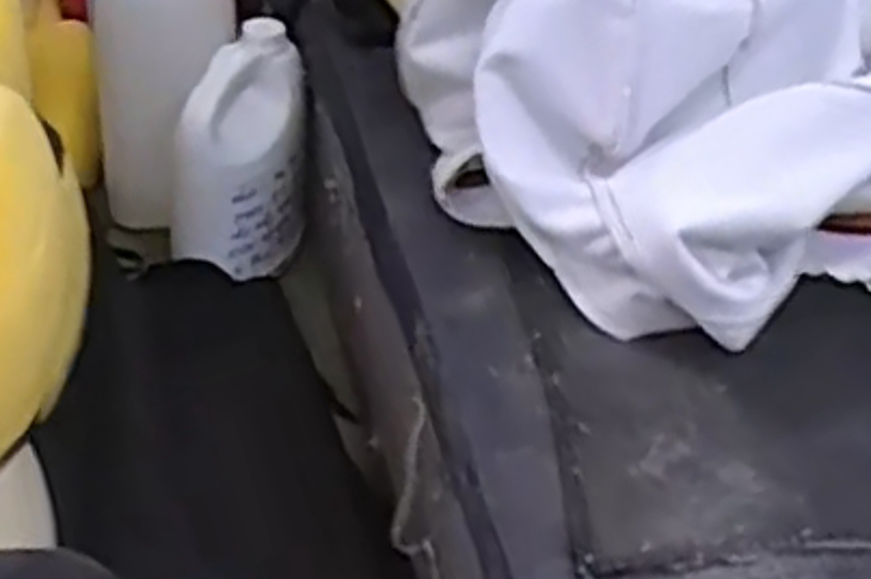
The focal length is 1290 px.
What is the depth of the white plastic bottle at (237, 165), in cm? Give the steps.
Edges: (247, 19), (242, 281)
True size ≈ 27.8 cm
Size in the image = √((247 − 242)² + (281 − 19)²) = 262 px
Depth = focal length × true size ÷ size in the image = 1290 × 27.8 ÷ 262 = 136.9 cm
